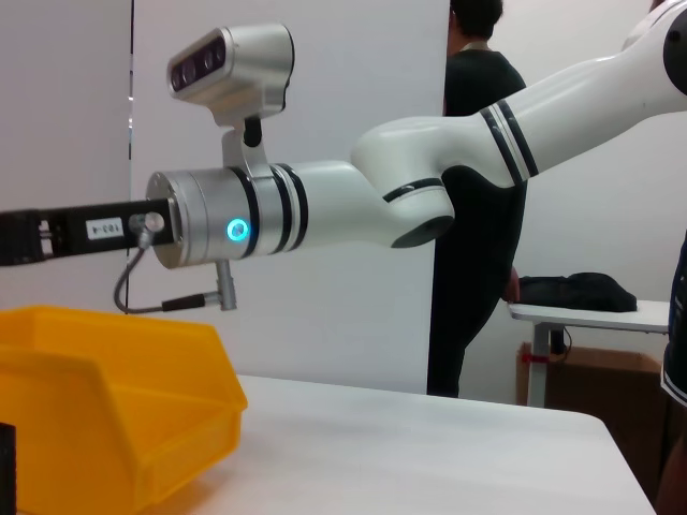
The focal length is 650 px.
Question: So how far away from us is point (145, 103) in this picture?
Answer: 848 mm

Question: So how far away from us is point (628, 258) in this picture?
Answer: 2749 mm

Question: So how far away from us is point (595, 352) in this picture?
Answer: 2616 mm

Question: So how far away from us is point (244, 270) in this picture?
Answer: 848 mm

